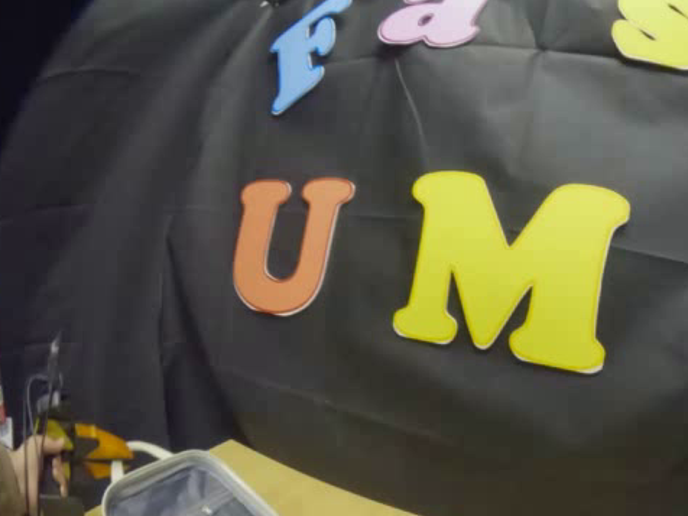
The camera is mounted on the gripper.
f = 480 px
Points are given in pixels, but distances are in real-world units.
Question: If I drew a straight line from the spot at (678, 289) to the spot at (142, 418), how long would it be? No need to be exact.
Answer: 1286 millimetres

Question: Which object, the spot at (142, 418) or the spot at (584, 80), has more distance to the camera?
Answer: the spot at (142, 418)

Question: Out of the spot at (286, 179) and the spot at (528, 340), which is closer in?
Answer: the spot at (528, 340)

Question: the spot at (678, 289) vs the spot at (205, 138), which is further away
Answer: the spot at (205, 138)

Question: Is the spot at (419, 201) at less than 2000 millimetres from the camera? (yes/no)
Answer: yes

